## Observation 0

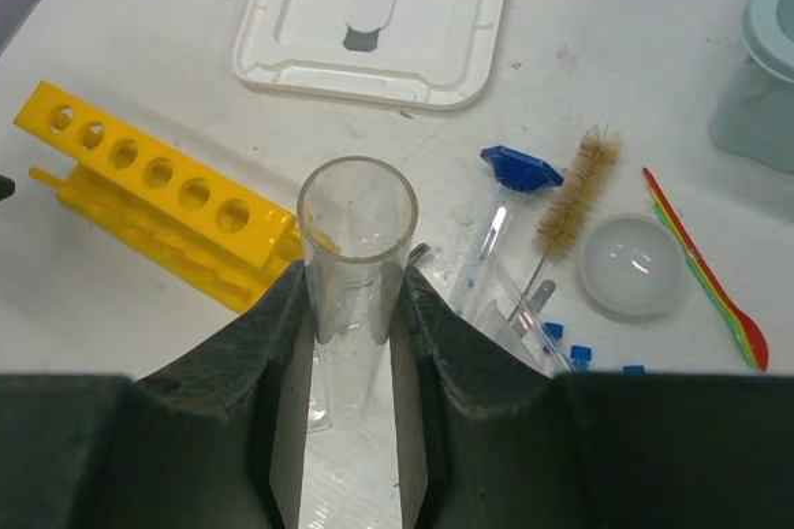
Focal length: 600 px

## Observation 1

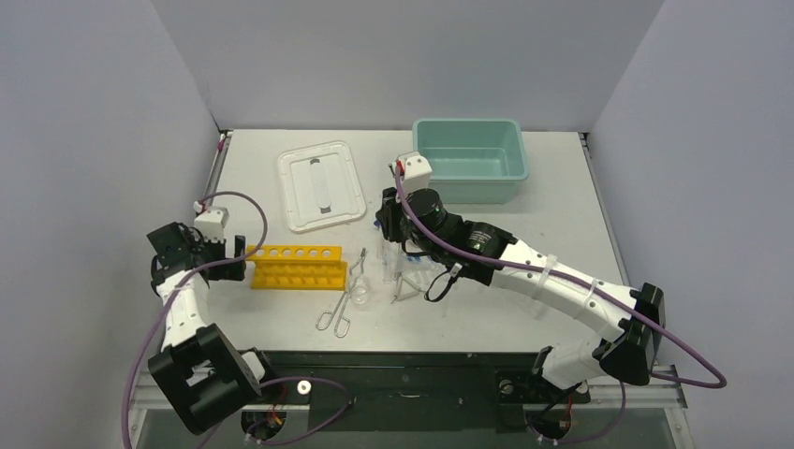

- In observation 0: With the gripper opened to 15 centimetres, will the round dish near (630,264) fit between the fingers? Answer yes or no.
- Yes.
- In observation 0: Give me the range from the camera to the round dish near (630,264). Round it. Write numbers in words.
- Thirty-eight centimetres.
